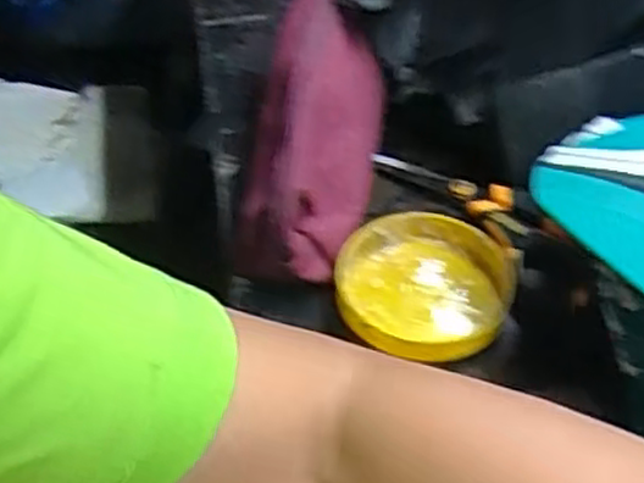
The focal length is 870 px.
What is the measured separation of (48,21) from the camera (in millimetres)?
1104

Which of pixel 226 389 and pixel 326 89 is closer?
pixel 226 389

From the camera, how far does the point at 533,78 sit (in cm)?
49.6

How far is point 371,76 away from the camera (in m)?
0.55

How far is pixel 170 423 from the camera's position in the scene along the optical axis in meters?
0.25

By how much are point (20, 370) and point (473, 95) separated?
14.65 inches

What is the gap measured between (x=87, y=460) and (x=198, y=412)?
32 millimetres

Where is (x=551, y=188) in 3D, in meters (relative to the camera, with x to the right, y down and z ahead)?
(0.113, -0.026, 0.416)

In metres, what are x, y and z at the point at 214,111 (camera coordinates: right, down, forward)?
(-0.075, -0.091, 0.630)

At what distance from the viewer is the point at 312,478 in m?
0.29

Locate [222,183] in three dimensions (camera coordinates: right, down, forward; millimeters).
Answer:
(-63, -37, 573)

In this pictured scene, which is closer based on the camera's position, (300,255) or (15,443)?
(15,443)

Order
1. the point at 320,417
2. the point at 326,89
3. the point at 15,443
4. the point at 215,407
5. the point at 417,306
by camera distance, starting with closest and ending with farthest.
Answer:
1. the point at 15,443
2. the point at 215,407
3. the point at 320,417
4. the point at 417,306
5. the point at 326,89

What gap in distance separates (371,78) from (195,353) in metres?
0.32

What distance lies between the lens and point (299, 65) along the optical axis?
54.7 centimetres

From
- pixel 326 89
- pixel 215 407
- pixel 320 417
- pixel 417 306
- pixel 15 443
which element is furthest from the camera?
pixel 326 89

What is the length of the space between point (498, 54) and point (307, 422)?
0.31 m

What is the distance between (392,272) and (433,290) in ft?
0.10

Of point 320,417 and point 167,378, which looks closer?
point 167,378

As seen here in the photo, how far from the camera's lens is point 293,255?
481 millimetres

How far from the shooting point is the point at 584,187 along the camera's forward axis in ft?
1.35

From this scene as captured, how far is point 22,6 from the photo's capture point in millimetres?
1073

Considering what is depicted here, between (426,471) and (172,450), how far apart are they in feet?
0.27
